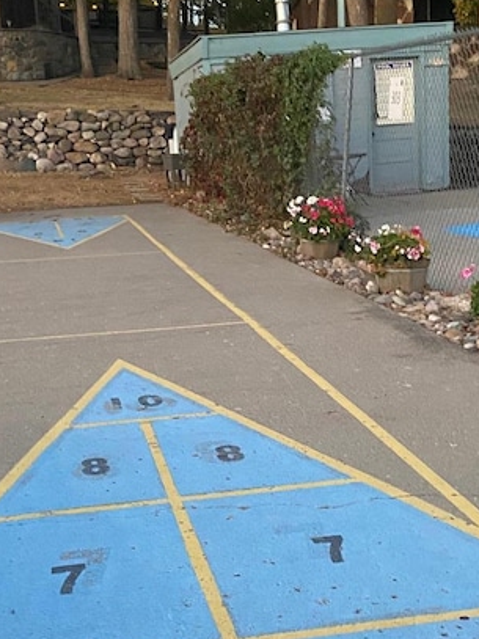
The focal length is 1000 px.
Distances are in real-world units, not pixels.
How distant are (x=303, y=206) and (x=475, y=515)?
25.2ft

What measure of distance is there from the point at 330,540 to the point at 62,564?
1.21 metres

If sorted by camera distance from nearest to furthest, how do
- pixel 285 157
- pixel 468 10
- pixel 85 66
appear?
pixel 285 157, pixel 468 10, pixel 85 66

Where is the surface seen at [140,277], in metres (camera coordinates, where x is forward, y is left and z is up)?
(11.63, 1.15, 0.49)

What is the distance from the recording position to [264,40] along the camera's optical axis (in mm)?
17052

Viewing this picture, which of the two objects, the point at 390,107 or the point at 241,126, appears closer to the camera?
the point at 241,126

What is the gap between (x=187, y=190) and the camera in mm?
20154

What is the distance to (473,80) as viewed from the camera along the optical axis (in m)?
23.4

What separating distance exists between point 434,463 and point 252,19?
55279mm

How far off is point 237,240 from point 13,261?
317 centimetres

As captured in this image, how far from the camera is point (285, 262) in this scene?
12.3 m

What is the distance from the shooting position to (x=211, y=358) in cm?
783

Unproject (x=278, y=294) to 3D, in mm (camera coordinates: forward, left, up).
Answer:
(10335, -407, 258)

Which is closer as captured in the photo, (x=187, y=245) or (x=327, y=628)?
(x=327, y=628)

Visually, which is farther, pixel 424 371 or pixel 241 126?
pixel 241 126

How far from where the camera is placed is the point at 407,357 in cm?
766

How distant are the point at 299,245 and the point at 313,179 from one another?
166cm

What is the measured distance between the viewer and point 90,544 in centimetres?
457

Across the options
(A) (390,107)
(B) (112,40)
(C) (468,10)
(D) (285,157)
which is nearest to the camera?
(D) (285,157)

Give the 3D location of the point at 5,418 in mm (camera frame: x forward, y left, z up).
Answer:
(6442, 1519, -644)

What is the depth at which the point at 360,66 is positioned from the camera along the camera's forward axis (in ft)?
56.1

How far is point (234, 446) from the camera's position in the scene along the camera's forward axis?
19.0ft

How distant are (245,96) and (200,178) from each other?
4216 millimetres
